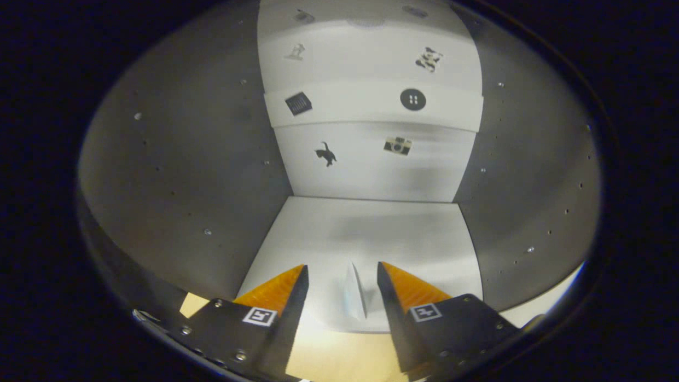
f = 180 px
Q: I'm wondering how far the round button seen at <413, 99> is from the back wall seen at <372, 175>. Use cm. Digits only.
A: 16.6
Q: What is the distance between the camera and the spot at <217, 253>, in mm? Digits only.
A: 161
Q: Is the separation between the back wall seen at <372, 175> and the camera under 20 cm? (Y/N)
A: N
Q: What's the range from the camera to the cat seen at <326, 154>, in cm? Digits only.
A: 30.3
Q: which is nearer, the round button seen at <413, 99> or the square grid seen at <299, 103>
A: round button
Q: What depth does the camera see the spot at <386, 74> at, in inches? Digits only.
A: 7.5
